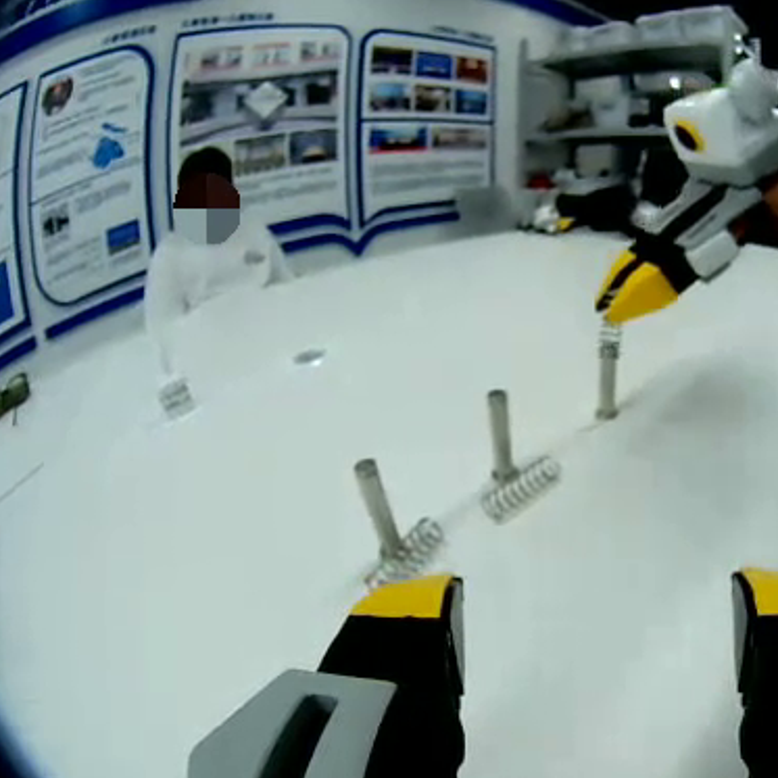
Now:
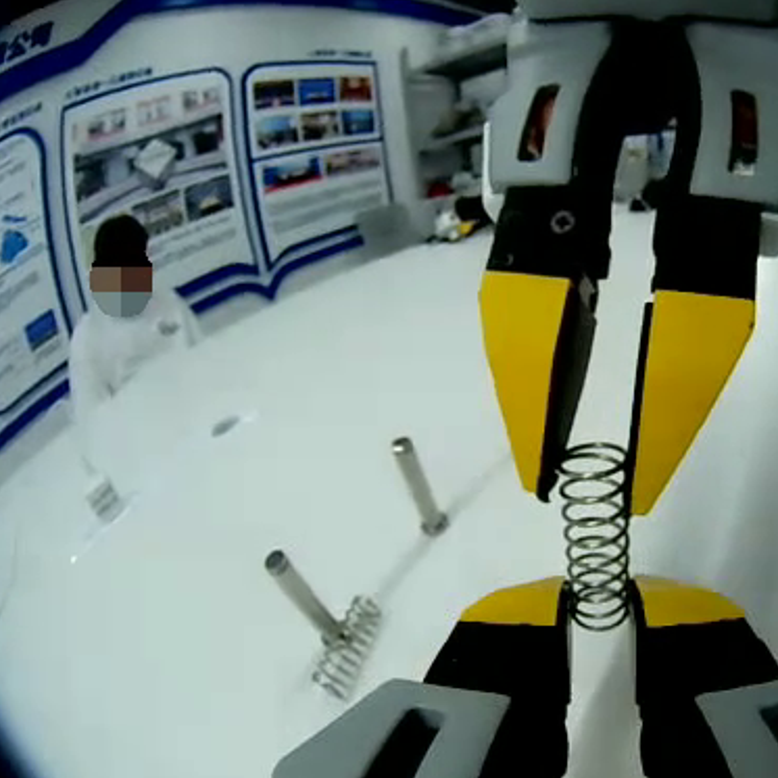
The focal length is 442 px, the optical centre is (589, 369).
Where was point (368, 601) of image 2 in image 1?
[433, 524]
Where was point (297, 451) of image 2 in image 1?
[381, 390]
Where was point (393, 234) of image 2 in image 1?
[489, 216]
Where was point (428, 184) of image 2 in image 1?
[530, 174]
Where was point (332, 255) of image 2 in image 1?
[425, 225]
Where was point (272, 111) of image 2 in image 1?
[387, 77]
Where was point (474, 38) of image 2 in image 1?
[595, 41]
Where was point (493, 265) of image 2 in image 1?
[636, 252]
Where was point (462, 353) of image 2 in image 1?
[550, 336]
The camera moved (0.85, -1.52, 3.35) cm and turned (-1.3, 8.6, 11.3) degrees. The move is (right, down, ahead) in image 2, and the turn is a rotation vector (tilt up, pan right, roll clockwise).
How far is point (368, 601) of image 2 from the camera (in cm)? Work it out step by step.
Same point in image 1: (433, 524)
Lens distortion: too large to triangulate
Estimated depth ≈ 17.6 cm
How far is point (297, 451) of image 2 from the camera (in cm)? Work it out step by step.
Same point in image 1: (381, 390)
Lens distortion: too large to triangulate
Estimated depth ≈ 30.2 cm
